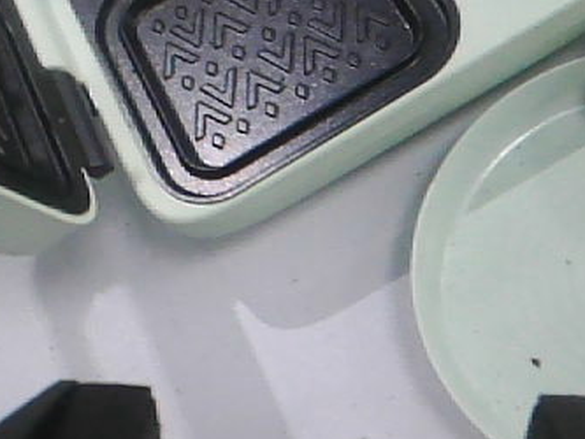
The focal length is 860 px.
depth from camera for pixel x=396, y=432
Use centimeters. Approximately 35.3 centimeters.
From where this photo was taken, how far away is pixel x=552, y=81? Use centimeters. It's about 36.9 centimeters away.
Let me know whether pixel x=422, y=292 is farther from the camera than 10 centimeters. yes
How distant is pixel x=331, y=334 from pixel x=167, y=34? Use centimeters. They're about 14.8 centimeters apart.
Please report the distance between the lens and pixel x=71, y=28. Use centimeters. About 39.0 centimeters from the camera.
